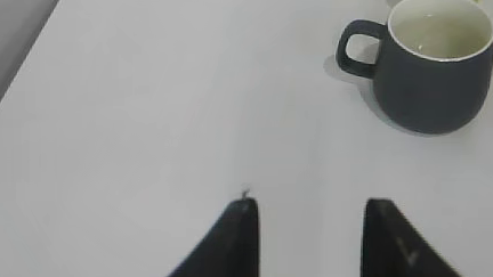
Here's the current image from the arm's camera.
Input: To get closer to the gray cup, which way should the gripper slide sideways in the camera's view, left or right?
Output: right
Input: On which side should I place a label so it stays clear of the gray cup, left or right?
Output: left
